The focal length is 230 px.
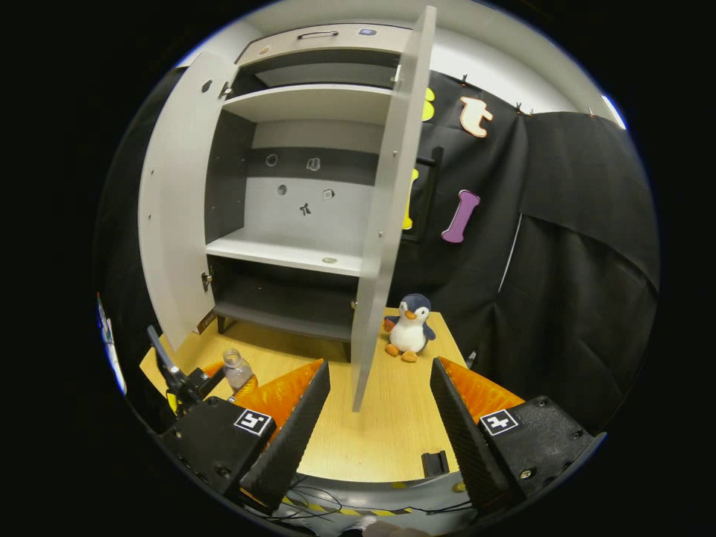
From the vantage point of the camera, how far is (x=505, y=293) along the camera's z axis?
0.967 m

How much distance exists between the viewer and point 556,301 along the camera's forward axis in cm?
63.6

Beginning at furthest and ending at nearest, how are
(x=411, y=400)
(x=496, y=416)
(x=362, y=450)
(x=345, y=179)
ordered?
(x=345, y=179), (x=411, y=400), (x=362, y=450), (x=496, y=416)

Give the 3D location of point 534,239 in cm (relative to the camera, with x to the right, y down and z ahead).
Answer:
(80.3, -17.5, 78.5)

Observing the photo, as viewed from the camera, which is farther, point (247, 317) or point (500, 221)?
point (500, 221)

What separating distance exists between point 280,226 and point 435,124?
2.692 ft

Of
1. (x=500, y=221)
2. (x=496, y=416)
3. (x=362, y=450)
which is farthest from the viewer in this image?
(x=500, y=221)

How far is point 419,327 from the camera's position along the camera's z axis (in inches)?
24.29

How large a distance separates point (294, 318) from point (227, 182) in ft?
1.795

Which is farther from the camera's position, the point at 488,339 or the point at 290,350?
the point at 488,339

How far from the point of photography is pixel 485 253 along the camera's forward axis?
37.95 inches

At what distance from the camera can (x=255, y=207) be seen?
721mm

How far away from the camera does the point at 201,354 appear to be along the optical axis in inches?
20.24

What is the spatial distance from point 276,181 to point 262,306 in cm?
46.8

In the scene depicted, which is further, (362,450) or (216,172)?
(216,172)

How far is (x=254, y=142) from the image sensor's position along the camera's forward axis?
2.019ft

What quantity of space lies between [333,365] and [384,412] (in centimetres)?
22.2

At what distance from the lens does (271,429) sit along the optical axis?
61 millimetres

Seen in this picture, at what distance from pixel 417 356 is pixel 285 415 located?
0.667m

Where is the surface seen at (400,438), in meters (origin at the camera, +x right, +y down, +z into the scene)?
(0.088, 0.434, 0.358)

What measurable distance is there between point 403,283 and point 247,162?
0.910m

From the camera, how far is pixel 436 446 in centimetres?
32.2

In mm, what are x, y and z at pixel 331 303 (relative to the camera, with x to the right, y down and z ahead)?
(-84, 125, 705)
